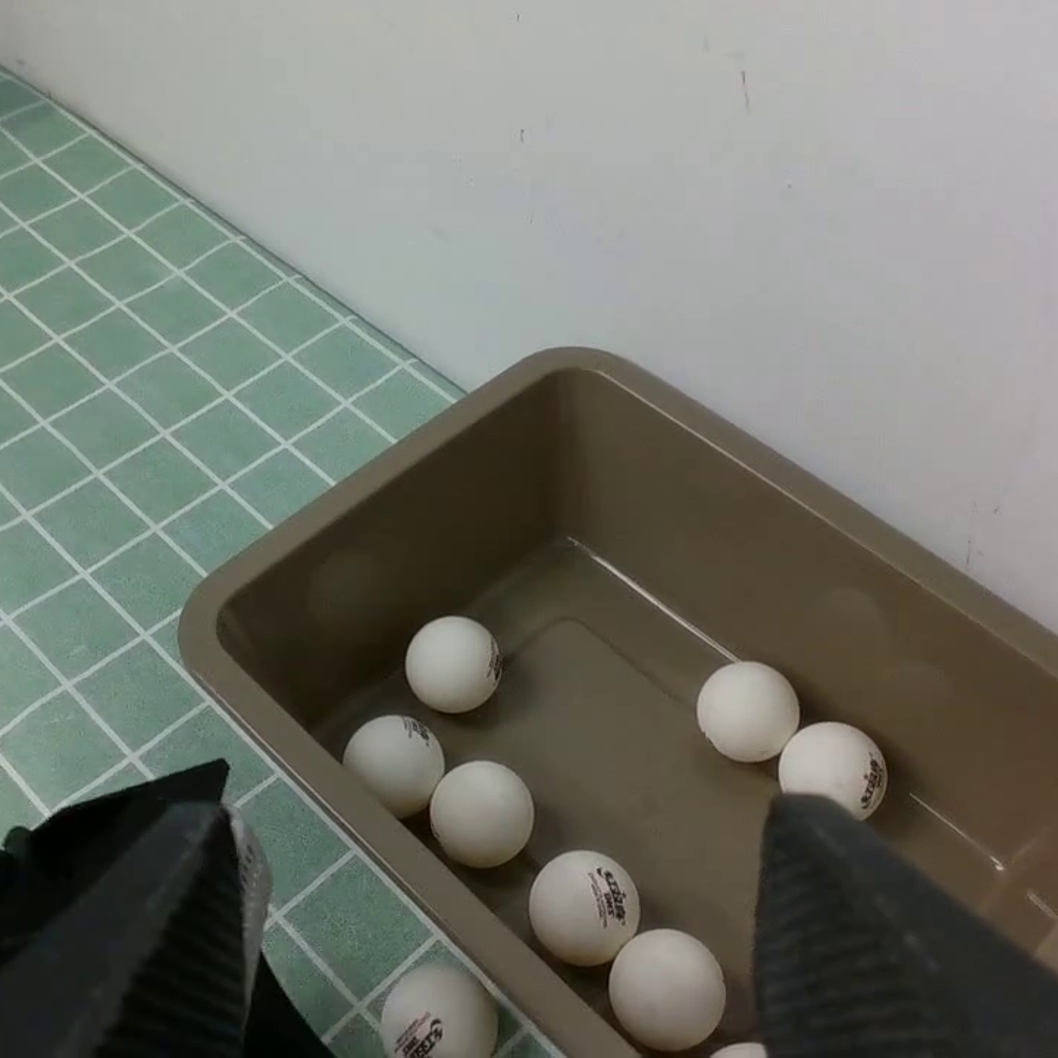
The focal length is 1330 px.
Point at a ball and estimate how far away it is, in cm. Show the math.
Pixel: (482, 798)
Edge pixels: (458, 768), (505, 861)
Span in the image = √((505 - 458)² + (861 - 768)²) = 104 px
True span ≈ 4.0 cm
Distance from the camera = focal length · true span / span in the image = 1330 · 4.0 / 104 = 51.2 cm
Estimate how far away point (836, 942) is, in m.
0.10
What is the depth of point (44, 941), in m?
0.09
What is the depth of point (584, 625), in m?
0.61
